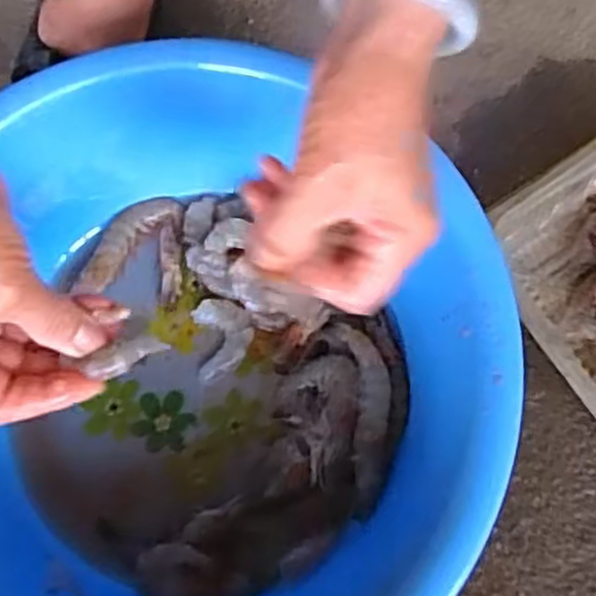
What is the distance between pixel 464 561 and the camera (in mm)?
345

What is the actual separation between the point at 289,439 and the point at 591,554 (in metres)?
0.187

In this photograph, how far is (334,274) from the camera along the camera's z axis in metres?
0.321

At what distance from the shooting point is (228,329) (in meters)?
0.481

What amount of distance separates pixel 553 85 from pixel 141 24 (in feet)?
0.954

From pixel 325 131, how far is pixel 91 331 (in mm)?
153

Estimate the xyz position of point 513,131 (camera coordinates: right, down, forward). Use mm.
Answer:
(153, -118, 516)

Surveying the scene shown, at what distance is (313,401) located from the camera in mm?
469

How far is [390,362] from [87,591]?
203mm

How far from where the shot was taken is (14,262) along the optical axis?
323 millimetres

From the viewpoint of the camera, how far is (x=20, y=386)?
34.6 centimetres

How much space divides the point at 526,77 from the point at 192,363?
0.307 meters

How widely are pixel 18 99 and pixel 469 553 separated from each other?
12.62 inches

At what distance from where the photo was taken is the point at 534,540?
18.21 inches

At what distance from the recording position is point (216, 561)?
448 millimetres

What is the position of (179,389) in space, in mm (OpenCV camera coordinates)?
(-72, 53, 485)

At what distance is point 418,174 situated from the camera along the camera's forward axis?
30.1 centimetres

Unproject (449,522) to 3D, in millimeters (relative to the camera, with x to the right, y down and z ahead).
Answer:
(69, 98, 355)
